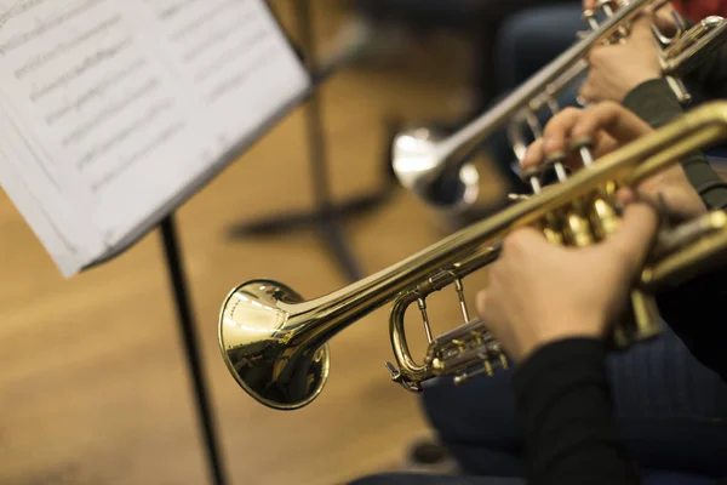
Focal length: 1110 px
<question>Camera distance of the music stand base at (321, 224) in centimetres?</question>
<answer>203 centimetres</answer>
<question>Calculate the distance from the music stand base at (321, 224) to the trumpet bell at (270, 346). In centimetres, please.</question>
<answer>107 centimetres</answer>
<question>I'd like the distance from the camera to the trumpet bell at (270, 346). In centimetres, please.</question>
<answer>97 centimetres</answer>
